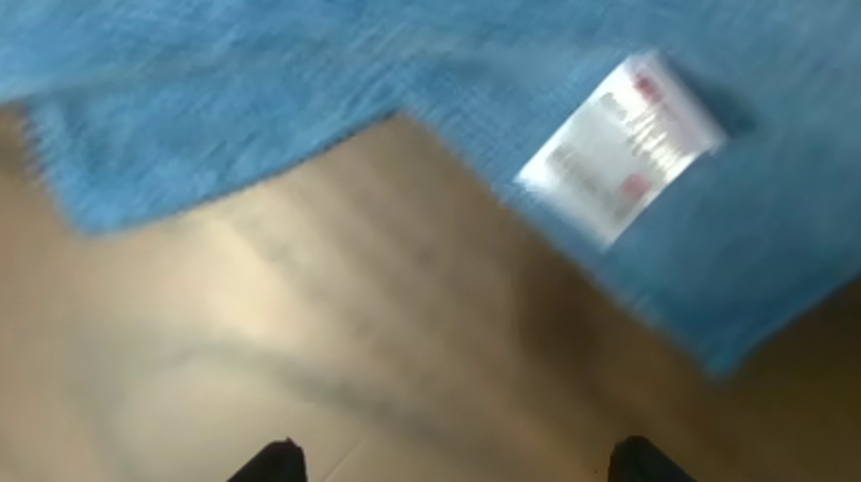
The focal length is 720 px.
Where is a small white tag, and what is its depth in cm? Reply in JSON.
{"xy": [639, 128], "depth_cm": 12.4}
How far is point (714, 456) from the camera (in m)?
0.132
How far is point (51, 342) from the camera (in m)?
0.156
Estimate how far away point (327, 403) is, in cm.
14.5
